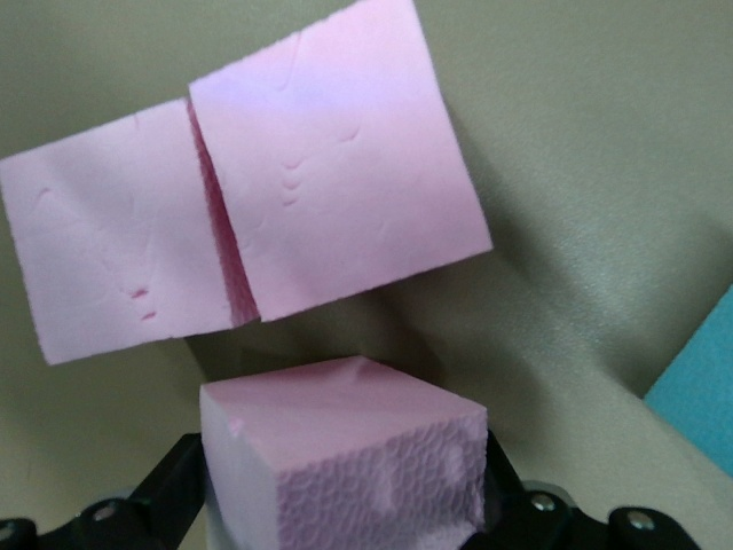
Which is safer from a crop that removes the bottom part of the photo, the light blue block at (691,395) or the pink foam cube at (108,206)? the pink foam cube
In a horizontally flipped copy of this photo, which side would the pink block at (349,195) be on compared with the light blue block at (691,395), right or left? right
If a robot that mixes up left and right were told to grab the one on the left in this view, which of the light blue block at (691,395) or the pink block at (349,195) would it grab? the light blue block
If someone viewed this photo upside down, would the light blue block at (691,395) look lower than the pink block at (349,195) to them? no
